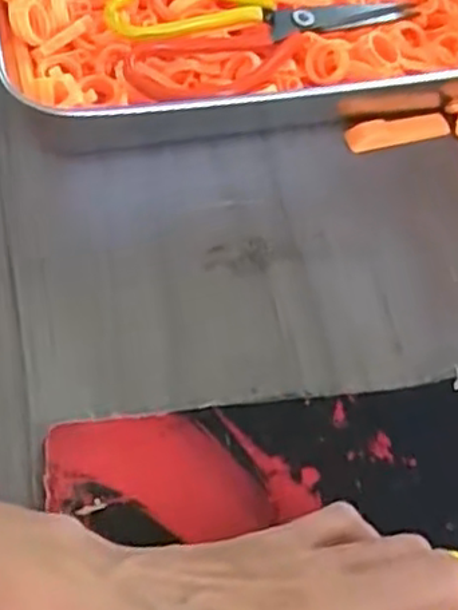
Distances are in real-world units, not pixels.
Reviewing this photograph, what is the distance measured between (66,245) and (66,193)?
0.027 metres

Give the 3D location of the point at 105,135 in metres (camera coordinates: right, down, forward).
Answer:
(-0.064, -0.087, 0.402)

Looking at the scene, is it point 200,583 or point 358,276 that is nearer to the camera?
point 200,583

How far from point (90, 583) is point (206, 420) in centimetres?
10.0

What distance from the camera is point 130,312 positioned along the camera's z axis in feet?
1.216

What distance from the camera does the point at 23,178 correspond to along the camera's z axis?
0.391 meters

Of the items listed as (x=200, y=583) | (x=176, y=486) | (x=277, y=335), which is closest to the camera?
(x=200, y=583)

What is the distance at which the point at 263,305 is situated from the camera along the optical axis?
381 millimetres

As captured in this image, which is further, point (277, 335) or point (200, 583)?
point (277, 335)

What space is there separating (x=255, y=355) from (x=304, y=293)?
0.041m

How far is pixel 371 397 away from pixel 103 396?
0.383ft

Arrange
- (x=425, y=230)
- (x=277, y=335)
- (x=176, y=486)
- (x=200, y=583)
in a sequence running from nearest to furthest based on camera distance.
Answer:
(x=200, y=583)
(x=176, y=486)
(x=277, y=335)
(x=425, y=230)

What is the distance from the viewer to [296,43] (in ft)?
1.360

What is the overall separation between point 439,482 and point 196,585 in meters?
0.132

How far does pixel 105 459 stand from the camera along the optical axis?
33.5cm

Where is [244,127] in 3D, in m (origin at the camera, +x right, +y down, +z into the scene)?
(0.009, -0.096, 0.427)

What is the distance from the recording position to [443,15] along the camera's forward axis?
455 mm

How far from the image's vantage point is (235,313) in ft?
1.234

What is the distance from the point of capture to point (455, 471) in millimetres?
360

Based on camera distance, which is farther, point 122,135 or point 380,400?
point 122,135

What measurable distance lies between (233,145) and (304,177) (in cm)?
4.2

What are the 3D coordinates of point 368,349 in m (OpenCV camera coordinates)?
(0.063, 0.019, 0.376)

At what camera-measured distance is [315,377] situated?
36.6cm
